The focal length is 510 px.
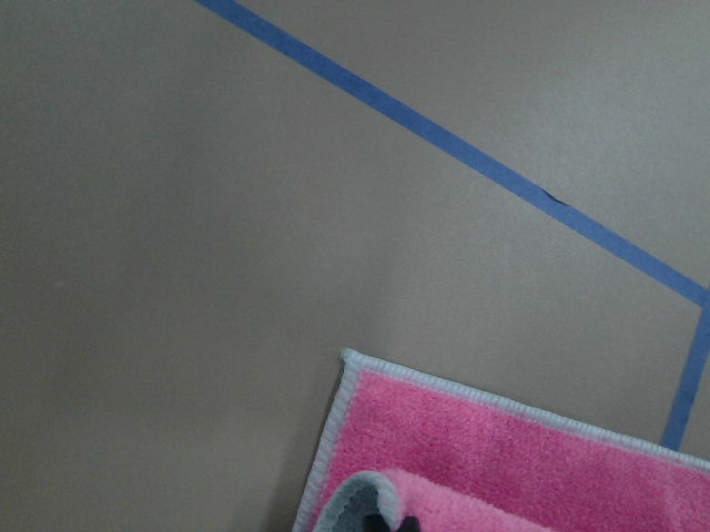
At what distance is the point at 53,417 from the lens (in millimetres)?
190

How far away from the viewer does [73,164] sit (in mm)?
207

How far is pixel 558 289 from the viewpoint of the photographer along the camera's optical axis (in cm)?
23.9

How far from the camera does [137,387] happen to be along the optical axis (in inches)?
7.76

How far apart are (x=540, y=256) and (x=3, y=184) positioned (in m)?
0.229

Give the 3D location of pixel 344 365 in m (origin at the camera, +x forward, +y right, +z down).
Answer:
(0.214, -0.004, 0.040)

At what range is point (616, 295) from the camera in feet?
0.800

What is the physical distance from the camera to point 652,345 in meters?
0.243

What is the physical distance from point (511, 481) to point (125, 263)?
18.1 centimetres

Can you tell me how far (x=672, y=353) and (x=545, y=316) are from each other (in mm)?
68

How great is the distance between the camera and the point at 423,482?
0.614 feet

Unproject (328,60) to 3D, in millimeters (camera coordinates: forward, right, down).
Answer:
(237, -12, -96)

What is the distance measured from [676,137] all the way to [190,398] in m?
0.269

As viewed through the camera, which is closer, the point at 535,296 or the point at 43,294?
the point at 43,294

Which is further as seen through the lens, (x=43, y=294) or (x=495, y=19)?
(x=495, y=19)

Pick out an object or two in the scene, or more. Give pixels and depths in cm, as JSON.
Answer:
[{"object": "towel", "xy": [521, 467], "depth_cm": 21.7}]

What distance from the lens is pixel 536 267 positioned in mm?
238

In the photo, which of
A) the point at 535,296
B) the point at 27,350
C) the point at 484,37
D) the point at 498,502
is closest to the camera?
the point at 27,350
